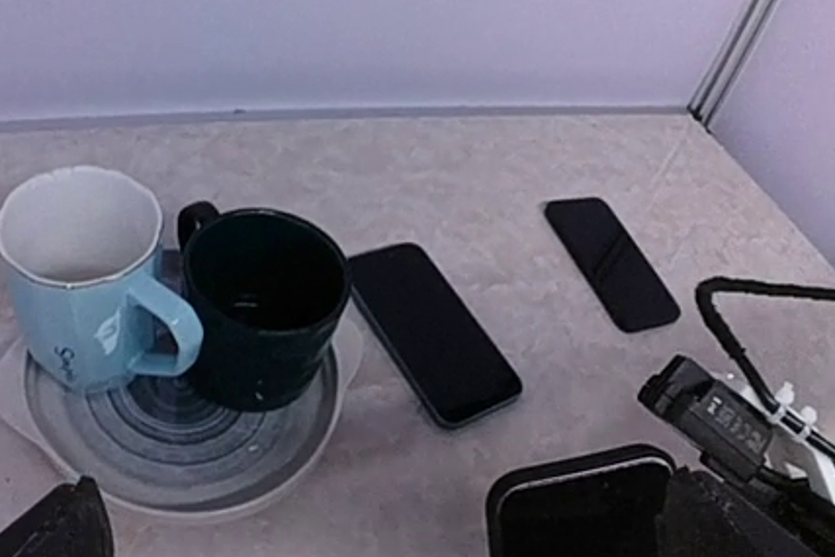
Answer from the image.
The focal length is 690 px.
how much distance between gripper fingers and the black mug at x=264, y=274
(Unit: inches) 12.5 in.
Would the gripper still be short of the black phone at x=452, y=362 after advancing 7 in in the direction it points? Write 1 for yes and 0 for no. 1
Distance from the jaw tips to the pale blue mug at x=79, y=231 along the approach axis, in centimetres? 24.0 cm.
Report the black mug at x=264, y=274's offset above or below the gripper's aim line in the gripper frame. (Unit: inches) Down by 5.5 in.
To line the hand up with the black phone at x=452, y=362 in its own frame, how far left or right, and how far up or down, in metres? Right by 0.053 m, down by 0.217 m.
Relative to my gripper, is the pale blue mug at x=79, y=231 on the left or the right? Left.
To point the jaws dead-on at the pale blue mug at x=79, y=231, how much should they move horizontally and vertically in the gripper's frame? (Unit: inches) Left by 6.2 in, down by 3.5 in.
